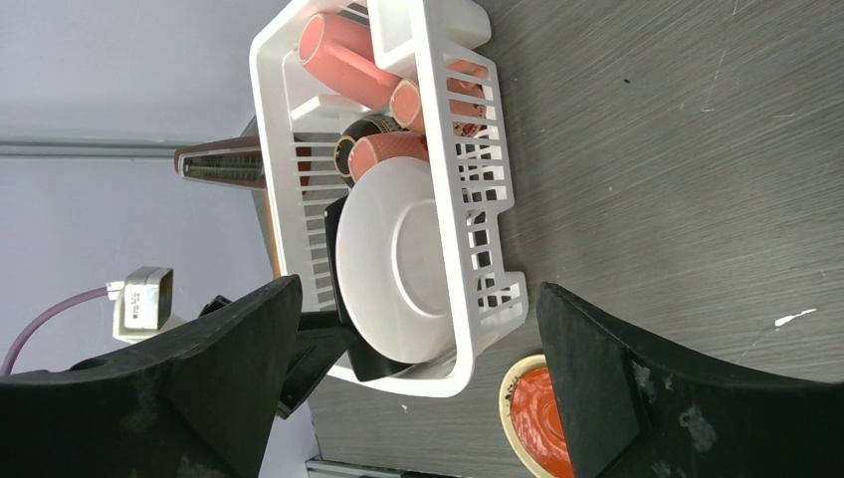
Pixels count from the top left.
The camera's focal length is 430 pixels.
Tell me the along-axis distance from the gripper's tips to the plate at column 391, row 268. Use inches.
5.3 in.
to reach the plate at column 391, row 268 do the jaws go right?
Nope.
